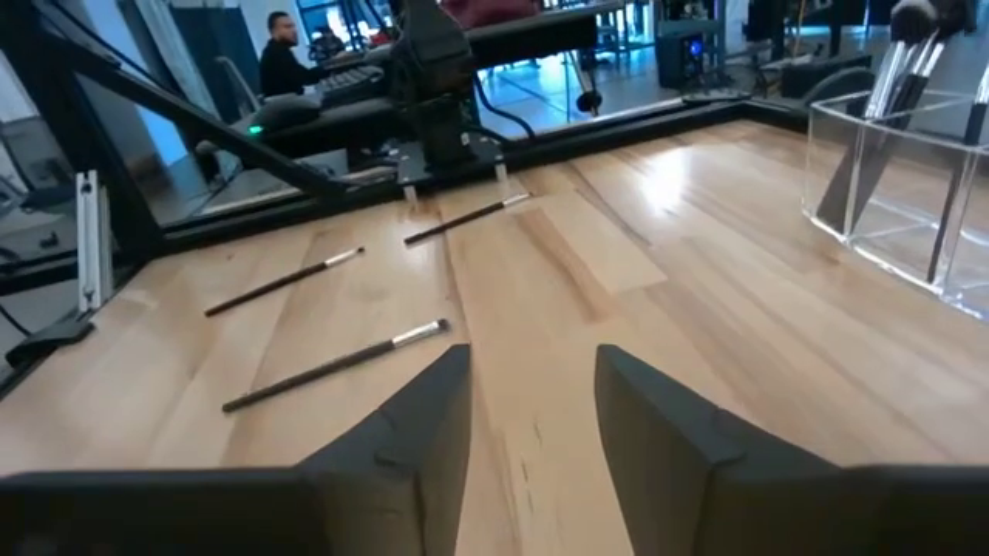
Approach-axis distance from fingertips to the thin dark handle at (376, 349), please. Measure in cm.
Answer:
18.2 centimeters
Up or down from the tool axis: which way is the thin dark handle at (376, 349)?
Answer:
down
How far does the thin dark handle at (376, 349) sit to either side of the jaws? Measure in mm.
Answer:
82 millimeters left
